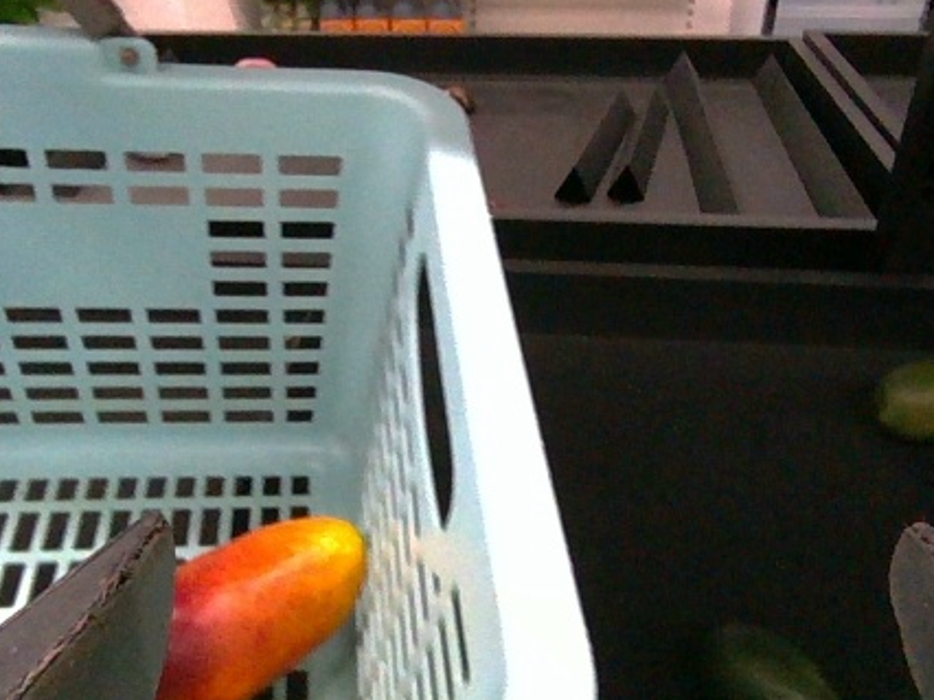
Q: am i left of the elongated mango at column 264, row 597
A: no
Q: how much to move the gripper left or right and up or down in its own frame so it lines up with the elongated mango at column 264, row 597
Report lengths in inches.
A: Go 3.1 in left and 6.4 in down.
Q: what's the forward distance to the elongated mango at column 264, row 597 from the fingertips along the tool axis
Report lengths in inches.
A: Estimated 5.9 in.
